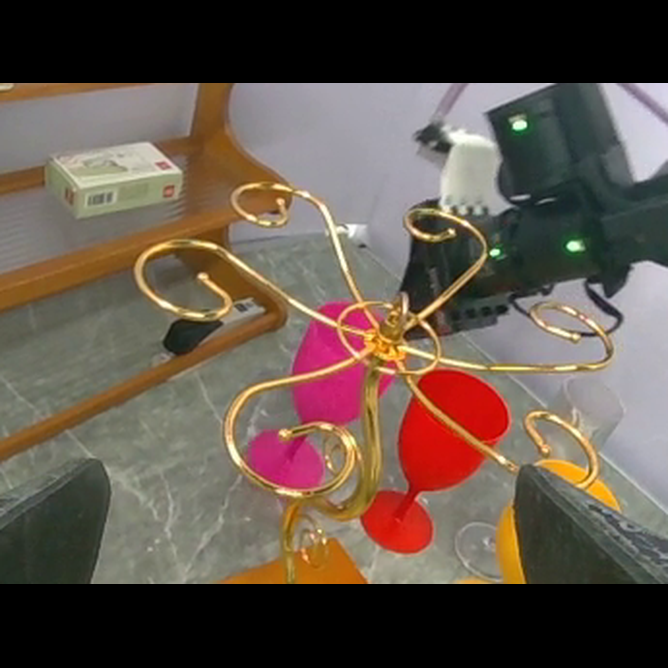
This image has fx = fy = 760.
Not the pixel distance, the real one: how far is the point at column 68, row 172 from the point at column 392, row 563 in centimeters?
45.1
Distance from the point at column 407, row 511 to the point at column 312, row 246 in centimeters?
47.6
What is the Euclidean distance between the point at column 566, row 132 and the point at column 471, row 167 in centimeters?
10.9
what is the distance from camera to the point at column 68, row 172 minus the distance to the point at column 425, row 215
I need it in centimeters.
10.6
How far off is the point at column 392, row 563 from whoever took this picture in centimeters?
67.9
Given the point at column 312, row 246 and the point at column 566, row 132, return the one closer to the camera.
point at column 566, row 132
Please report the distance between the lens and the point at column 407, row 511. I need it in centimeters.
71.1
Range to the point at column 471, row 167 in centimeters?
57.4
